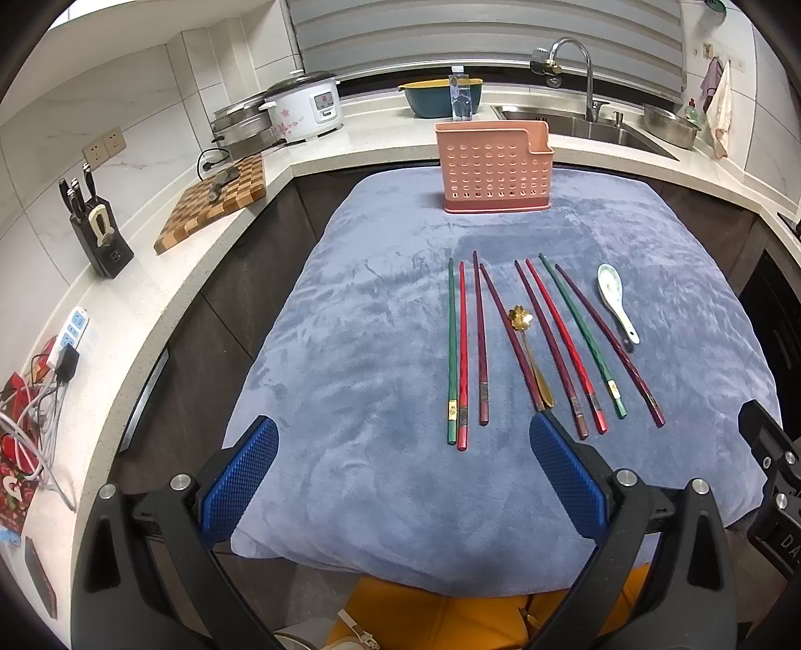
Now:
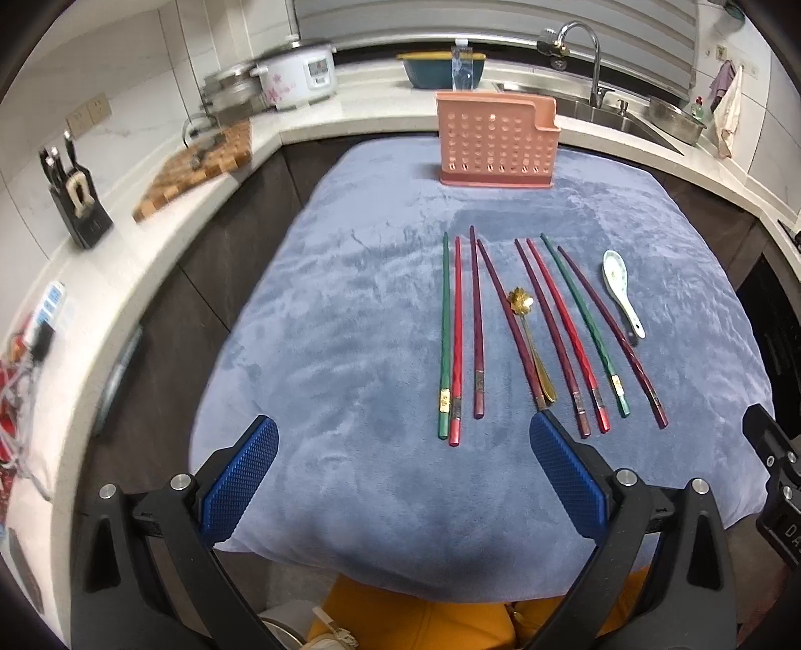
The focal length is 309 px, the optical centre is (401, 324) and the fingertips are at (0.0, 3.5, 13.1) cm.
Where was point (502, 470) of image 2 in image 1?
[507, 471]
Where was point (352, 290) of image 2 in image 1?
[367, 316]
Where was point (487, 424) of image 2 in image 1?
[492, 430]
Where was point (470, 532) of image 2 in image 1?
[478, 528]
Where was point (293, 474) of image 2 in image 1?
[317, 480]
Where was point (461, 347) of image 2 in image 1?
[467, 362]
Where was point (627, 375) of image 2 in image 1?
[624, 380]
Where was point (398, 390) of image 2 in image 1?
[411, 403]
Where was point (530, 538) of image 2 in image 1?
[535, 533]
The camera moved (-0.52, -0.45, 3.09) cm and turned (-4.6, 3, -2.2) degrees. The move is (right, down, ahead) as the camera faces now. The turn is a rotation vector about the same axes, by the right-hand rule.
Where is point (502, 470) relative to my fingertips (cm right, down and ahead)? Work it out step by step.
In image 1: (507, 471)
Lens distortion: too large to triangulate
Depth ≈ 20.5 cm
Right of the camera ≈ 7.7 cm
Down from the camera ≈ 11.0 cm
From the fingertips = (right, down, depth) − fingertips = (7.7, 11.0, 20.5) − (0.0, 3.5, 13.1) = (7.7, 7.5, 7.4) cm
Would the fingertips close on that exact spot? no
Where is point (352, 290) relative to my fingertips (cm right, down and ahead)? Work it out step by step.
In image 1: (367, 316)
Lens distortion: small
With the camera's turn undone = (367, 316) rotated by (4.6, -3, 2.2) degrees = (351, 289)
Shift in x = 351 − 352 = -1 px, too small to triangulate
Depth ≈ 32.0 cm
Right of the camera = (x − centre x) × depth / focal length = (352 − 401) × 32.0 / 309 = -5.1 cm
Down from the camera = (y − centre y) × depth / focal length = (290 − 324) × 32.0 / 309 = -3.5 cm
From the fingertips = (right, down, depth) − fingertips = (-5.1, -3.5, 32.0) − (0.0, 3.5, 13.1) = (-5.1, -7.0, 18.9) cm
Would the fingertips close on that exact spot? no
